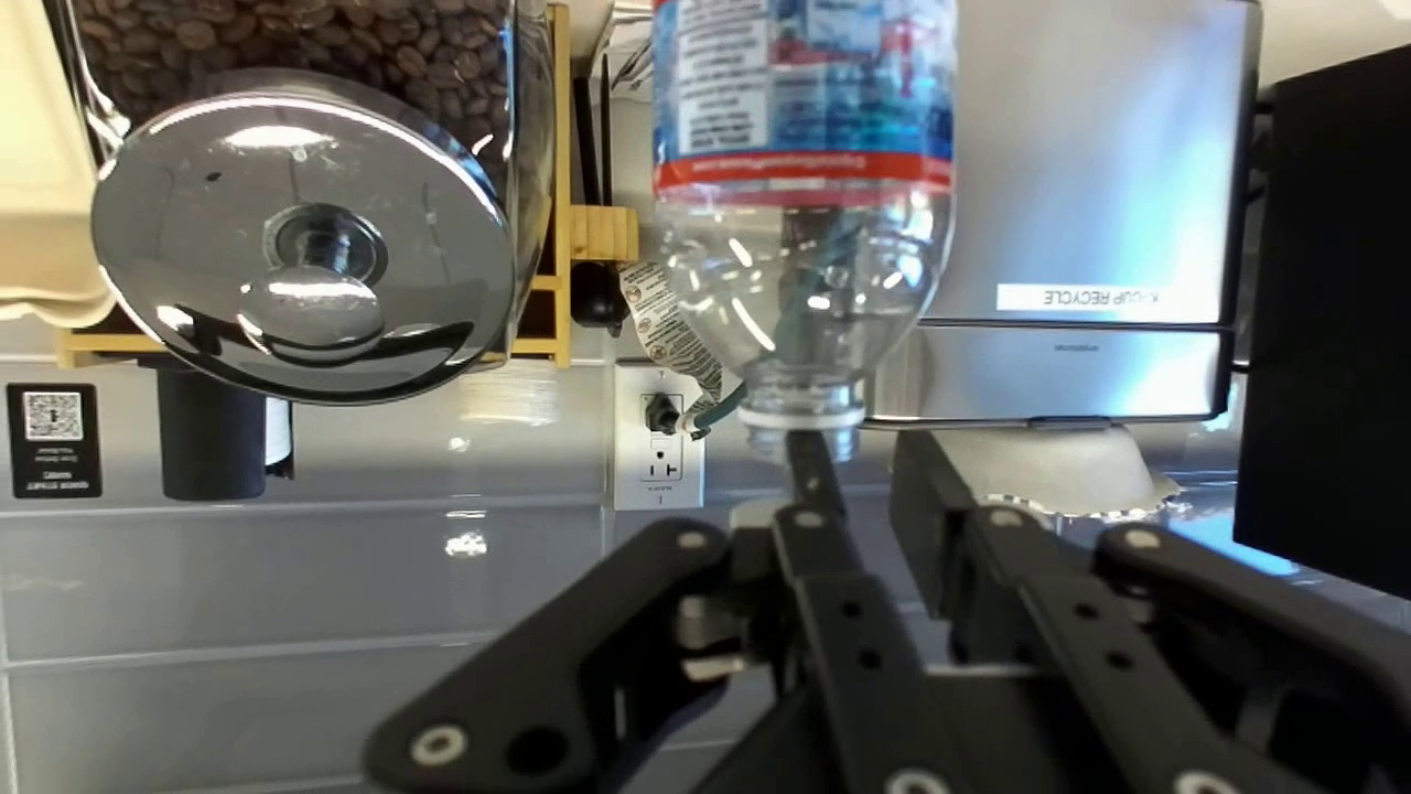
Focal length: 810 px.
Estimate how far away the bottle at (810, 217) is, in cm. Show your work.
Actual size ~ 6.1 cm
Endpoints: (657, 217), (955, 217)
Apparent size = 955 - 657 = 298 px
Depth = focal length * actual size / apparent size = 810 * 6.1 / 298 = 16.6 cm
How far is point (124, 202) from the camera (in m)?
0.244
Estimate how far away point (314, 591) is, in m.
0.578
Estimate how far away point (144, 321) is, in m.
0.273
